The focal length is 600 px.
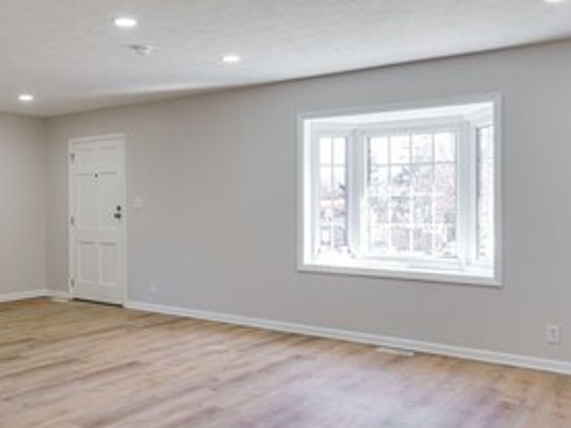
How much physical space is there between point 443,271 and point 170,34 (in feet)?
9.99

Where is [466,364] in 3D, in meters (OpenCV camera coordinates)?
(1.36, 1.17, 5.04)

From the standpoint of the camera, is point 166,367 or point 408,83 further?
point 408,83

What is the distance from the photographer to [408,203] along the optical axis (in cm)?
582

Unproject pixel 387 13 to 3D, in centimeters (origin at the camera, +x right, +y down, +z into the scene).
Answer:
(62, -128, 396)

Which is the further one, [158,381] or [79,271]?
[79,271]

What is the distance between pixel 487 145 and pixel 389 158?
0.86m

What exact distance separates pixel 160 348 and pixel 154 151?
2.59m

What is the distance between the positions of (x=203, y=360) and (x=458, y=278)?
85.9 inches

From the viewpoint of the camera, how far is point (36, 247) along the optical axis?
25.5 feet

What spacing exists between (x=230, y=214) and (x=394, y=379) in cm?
259

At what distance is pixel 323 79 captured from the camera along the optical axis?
5.85 metres

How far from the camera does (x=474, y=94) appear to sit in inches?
204

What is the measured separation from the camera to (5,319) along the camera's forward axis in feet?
20.3

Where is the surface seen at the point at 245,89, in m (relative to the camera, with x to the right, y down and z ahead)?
(-0.46, -1.31, 6.29)

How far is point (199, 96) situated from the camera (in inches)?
258

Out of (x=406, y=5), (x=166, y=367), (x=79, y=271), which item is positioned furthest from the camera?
(x=79, y=271)

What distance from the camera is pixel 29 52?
14.6 ft

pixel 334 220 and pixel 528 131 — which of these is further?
pixel 334 220

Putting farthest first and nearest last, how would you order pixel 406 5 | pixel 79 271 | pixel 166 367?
pixel 79 271
pixel 166 367
pixel 406 5

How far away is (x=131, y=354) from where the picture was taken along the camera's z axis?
194 inches

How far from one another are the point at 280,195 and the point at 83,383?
110 inches

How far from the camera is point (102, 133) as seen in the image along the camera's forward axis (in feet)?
23.9
